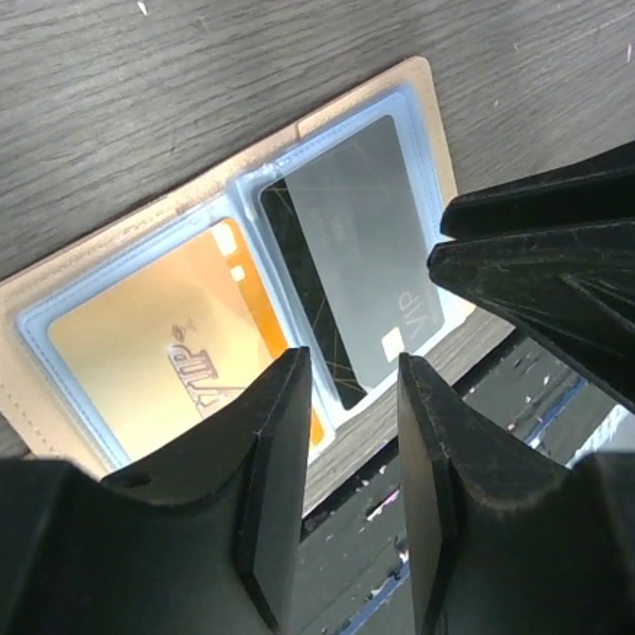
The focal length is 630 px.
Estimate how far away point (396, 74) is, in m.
0.203
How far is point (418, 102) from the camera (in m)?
0.211
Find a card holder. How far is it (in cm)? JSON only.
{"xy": [266, 261], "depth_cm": 17.8}
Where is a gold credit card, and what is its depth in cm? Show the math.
Pixel: (168, 344)
Endpoints: (88, 395), (264, 289)
Size in pixels = sqrt((264 - 88)**2 + (395 - 289)**2) = 205 px
Physical size ~ 5.4 cm
Distance from the camera = focal length * physical size / size in pixels = 630 * 5.4 / 205 = 16.6 cm
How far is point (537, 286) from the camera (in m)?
0.170
